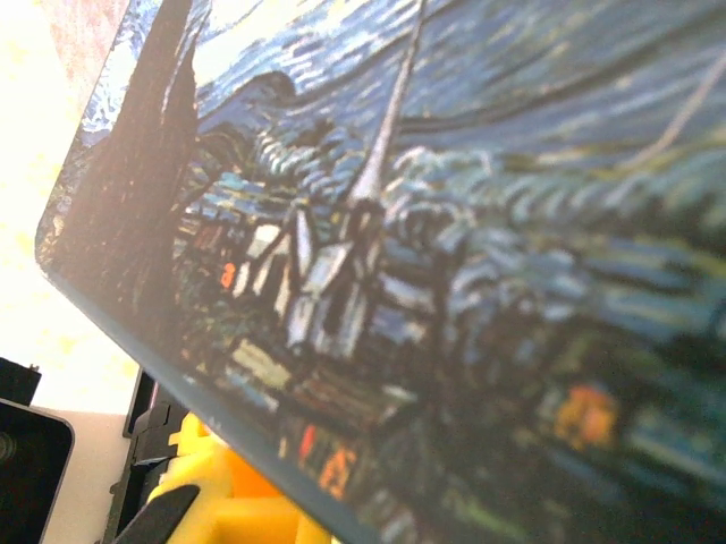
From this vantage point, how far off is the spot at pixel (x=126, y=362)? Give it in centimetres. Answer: Roughly 64.3 cm.
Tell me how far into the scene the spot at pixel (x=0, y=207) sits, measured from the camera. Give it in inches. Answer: 20.5 in or so.
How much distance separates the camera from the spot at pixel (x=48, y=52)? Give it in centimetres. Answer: Close to 53.1 cm.
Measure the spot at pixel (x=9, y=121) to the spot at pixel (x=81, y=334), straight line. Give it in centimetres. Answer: That's roughly 27.6 cm.
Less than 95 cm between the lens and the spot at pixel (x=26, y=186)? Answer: yes
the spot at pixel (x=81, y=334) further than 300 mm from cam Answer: yes
